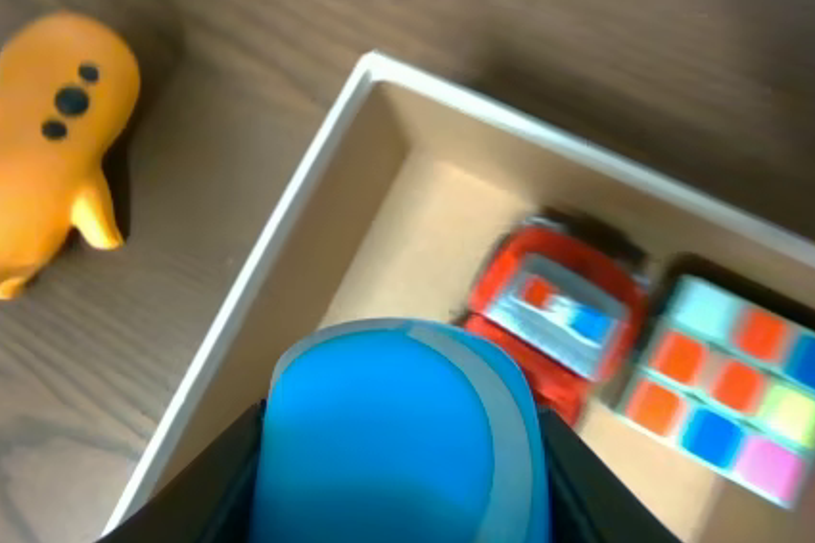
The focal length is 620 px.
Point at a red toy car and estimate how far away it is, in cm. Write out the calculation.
Pixel: (558, 294)
Edge pixels: (491, 259), (627, 350)
Size in the image = √((627 − 491)² + (350 − 259)²) = 164 px
Physical size ≈ 5.6 cm
Depth = focal length × physical size / size in the image = 620 × 5.6 / 164 = 21.2 cm
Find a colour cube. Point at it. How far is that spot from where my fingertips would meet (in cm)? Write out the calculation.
Where the fingertips would meet: at (395, 454), depth ≈ 9.5 cm
Colour cube: at (737, 388), depth ≈ 20.7 cm
Ahead = object depth − fingertip depth = 20.7 − 9.5 = 11.2 cm
Right of the fingertips ≈ 11.4 cm
Down from the fingertips ≈ 2.0 cm
Straight-line distance = √(ahead² + right² + down²) = √(11.2² + 11.4² + 2.0²) = 16.1 cm
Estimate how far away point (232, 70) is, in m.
0.320
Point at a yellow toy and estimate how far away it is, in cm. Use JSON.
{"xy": [8, 187], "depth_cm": 26.2}
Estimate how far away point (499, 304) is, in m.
0.212
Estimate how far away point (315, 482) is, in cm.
7.2
